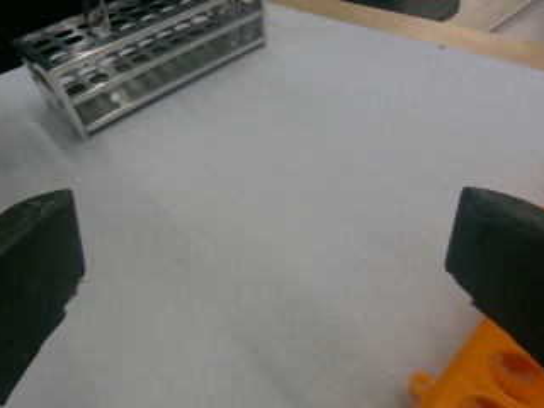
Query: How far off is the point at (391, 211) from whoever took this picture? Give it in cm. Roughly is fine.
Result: Close to 26 cm.
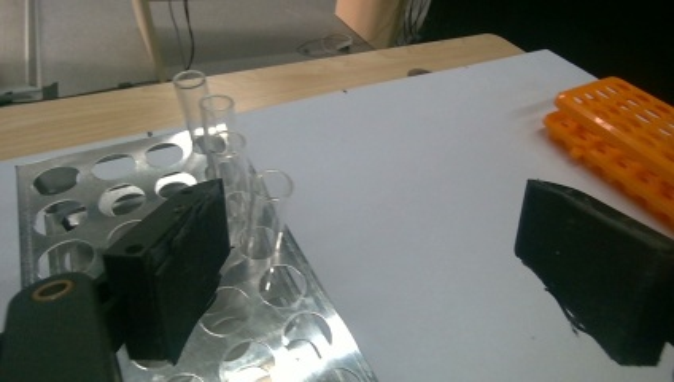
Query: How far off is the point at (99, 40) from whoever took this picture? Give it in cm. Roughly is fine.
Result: Close to 165 cm.
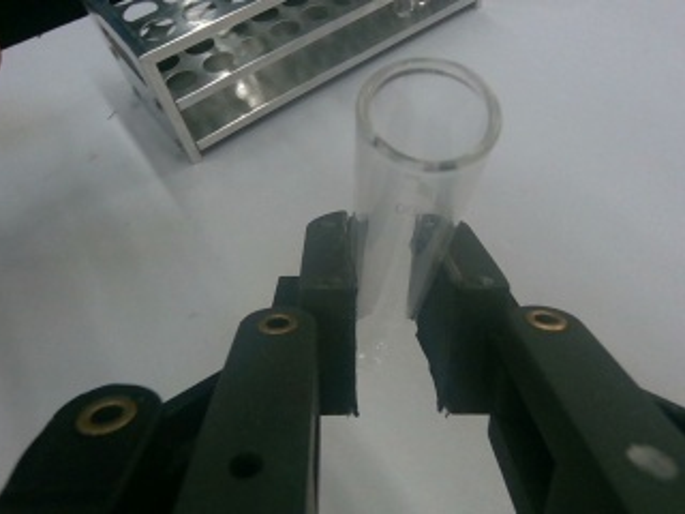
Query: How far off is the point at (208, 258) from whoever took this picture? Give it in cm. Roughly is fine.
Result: Close to 24 cm.
